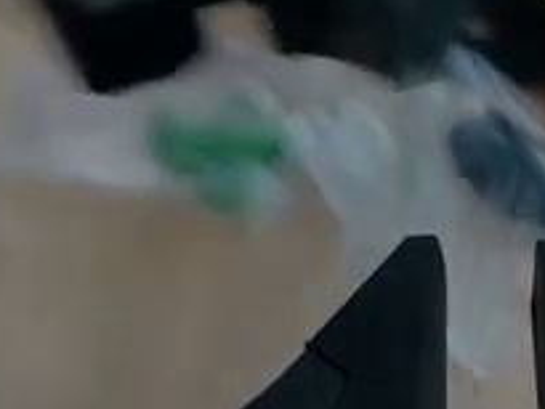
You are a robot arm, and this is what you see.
> 90 cm — is the spot at (14,317) closer than that to the camera? Write 1 for yes and 0 for no.
1
> Tell me the distance between the camera and the spot at (455,213).
The depth is 47.3 cm.
> Depth comparison between the spot at (307,189) and the spot at (346,383): which is farther?
The spot at (307,189) is more distant.
> Where along the depth axis is the spot at (421,195), counting from the camera?
Somewhere near 47.3 cm.
